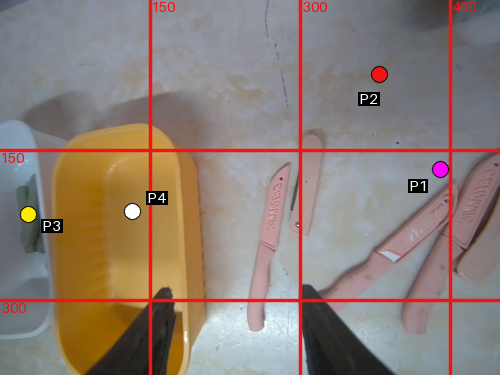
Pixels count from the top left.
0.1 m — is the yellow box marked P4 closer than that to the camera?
no
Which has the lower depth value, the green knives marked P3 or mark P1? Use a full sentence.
For the green knives marked P3 versus mark P1, closer to the camera is mark P1.
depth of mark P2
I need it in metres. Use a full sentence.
The estimated depth of mark P2 from the camera is 0.225 m.
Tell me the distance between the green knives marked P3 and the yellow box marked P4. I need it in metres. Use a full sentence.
The distance separating the green knives marked P3 and the yellow box marked P4 is roughly 0.186 m.
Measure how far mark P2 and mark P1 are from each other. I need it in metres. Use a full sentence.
The distance from mark P2 to mark P1 is 0.104 m.
